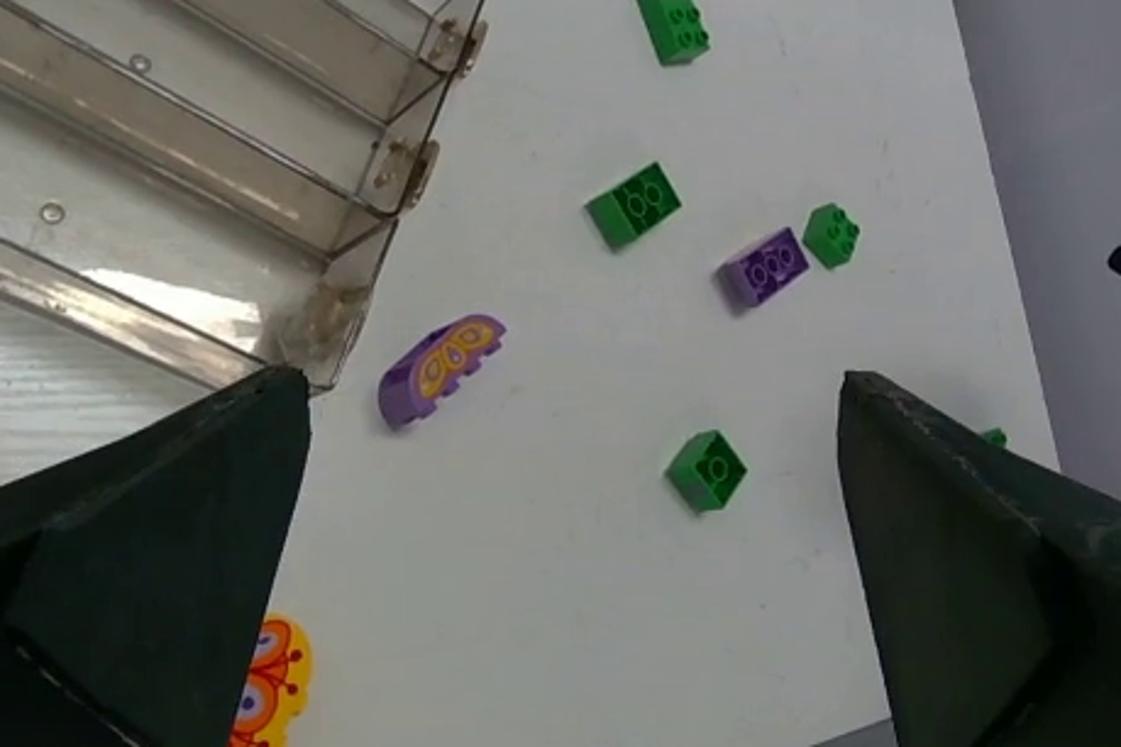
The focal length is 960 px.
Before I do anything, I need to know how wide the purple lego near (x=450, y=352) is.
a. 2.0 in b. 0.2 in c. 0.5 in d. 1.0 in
d.

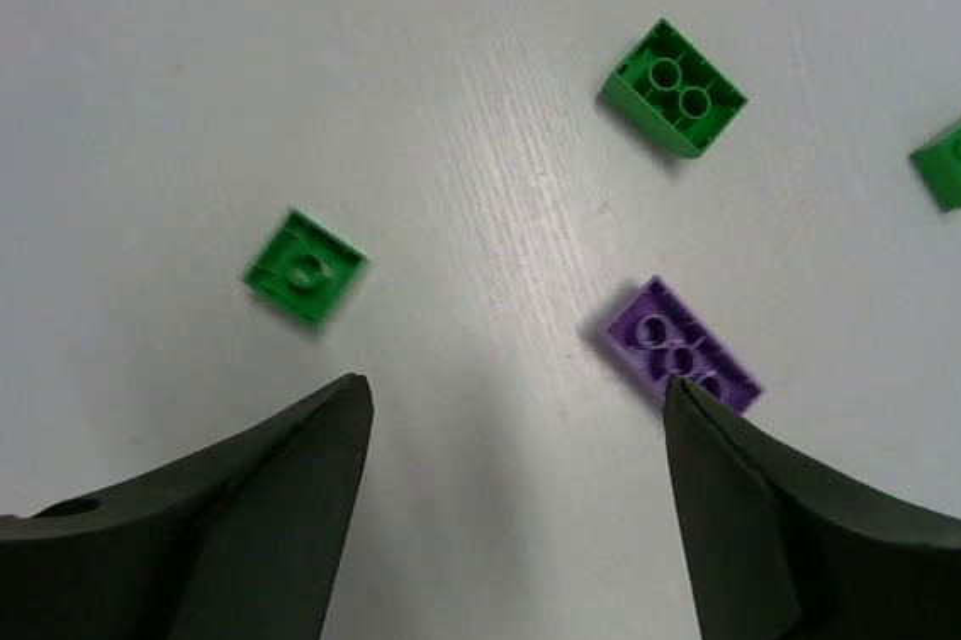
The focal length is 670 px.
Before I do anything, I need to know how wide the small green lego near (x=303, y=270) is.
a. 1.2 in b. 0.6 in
a.

